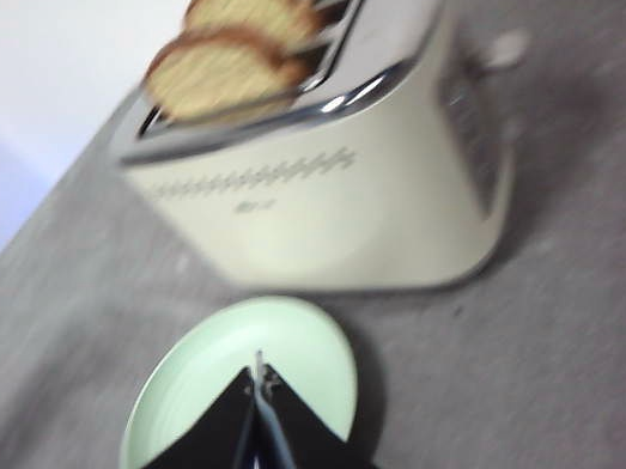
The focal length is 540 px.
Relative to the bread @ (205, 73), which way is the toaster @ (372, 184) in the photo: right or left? right
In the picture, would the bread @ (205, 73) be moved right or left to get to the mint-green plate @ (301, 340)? right
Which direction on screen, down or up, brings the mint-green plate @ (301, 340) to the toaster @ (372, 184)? up
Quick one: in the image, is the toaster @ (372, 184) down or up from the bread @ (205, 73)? down
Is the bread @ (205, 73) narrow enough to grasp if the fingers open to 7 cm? Yes.
